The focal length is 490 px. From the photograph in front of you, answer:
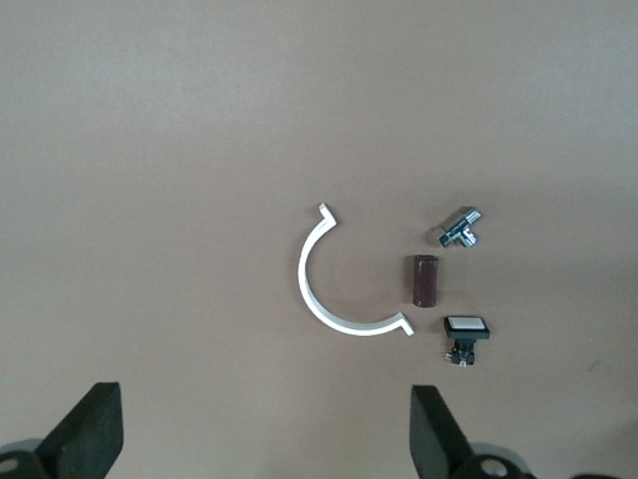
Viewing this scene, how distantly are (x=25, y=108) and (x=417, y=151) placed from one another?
497 mm

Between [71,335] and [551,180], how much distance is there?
66.5 centimetres

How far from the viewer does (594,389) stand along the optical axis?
665 millimetres

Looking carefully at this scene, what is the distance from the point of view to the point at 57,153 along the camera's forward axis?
614mm

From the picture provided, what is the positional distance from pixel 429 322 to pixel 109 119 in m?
0.486

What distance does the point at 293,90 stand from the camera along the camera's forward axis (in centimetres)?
58.8

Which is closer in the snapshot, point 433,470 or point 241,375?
point 433,470

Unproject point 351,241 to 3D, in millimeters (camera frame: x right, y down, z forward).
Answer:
(40, 2, 629)

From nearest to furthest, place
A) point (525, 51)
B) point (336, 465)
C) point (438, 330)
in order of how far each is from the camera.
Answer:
point (525, 51) < point (438, 330) < point (336, 465)

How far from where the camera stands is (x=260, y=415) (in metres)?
0.691

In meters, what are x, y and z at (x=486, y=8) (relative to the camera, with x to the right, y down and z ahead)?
(0.191, -0.265, 0.560)

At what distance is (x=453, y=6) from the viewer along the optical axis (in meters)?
0.561

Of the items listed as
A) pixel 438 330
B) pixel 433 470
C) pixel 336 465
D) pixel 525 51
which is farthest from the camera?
pixel 336 465

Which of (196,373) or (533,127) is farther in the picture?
(196,373)

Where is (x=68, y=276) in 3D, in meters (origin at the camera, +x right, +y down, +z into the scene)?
(-0.342, 0.051, 0.653)

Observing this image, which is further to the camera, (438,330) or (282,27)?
(438,330)

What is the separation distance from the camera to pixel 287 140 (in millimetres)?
602

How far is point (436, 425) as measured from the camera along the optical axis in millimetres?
126

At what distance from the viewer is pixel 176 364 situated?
26.69 inches

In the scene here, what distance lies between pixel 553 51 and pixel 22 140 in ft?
2.174

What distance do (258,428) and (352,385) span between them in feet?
0.490

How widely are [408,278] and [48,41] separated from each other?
1.771 ft

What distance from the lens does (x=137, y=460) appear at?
716 mm
